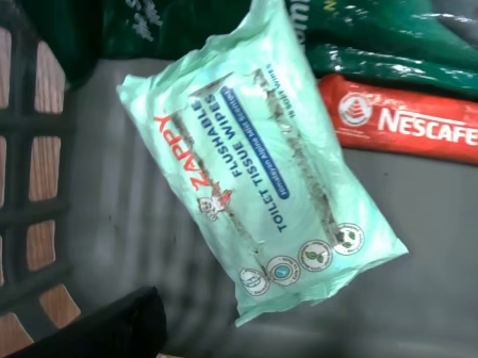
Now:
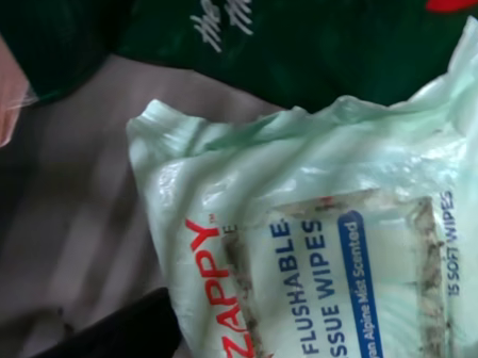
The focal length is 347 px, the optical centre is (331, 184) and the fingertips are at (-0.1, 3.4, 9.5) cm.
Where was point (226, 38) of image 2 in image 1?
[153, 31]
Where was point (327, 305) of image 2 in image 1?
[235, 142]
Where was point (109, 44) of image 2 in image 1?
[96, 53]
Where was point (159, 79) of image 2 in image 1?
[128, 66]
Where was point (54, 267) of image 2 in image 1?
[100, 193]
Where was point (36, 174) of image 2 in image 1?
[77, 131]
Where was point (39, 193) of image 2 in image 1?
[81, 145]
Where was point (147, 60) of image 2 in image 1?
[119, 57]
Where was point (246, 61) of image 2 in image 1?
[167, 40]
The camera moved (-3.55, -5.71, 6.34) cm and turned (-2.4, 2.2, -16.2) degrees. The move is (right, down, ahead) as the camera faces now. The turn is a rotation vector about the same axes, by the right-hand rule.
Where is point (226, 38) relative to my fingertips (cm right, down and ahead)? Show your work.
In image 1: (153, 31)
Lens distortion: small
With the camera's turn undone = (153, 31) rotated by (2.4, -2.2, 16.2) degrees = (186, -37)
Parallax in y = -37 − 38 = -75 px
Pixels from centre = -37 − 184 = -221 px
Depth = (focal length × move down − pixels from centre × move ahead) / parallax = (347 × (-5.71) − (-221) × 6.34) / (-75) = (-1981.37 − (-1401.14)) / (-75) = -580.23 / (-75) = 7.7 cm
Right of the camera = (x − centre x) × depth / focal length = (226 − 331) × 7.7 / 347 = -2.3 cm
Down from the camera = (y − centre y) × depth / focal length = (38 − 184) × 7.7 / 347 = -3.2 cm
Offset = (right, down, depth) − fingertips = (-2.3, -3.2, 7.7) − (-0.1, 3.4, 9.5) = (-2.2, -6.6, -1.8) cm
Between the fingers? no
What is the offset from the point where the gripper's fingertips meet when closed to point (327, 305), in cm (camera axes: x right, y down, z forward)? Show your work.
In image 1: (235, 142)
Lens distortion: small
With the camera's turn undone = (235, 142) rotated by (2.4, -2.2, 16.2) degrees = (238, 99)
Parallax in y = 99 − 305 = -206 px
Pixels from centre = 99 − 184 = -85 px
Depth = (focal length × move down − pixels from centre × move ahead) / parallax = (347 × (-5.71) − (-85) × 6.34) / (-206) = (-1981.37 − (-538.9)) / (-206) = -1442.47 / (-206) = 7.0 cm
Right of the camera = (x − centre x) × depth / focal length = (327 − 331) × 7.0 / 347 = -0.1 cm
Down from the camera = (y − centre y) × depth / focal length = (305 − 184) × 7.0 / 347 = 2.4 cm
Offset = (right, down, depth) − fingertips = (-0.1, 2.4, 7.0) − (-0.1, 3.4, 9.5) = (0.0, -1.0, -2.5) cm
Between the fingers? no
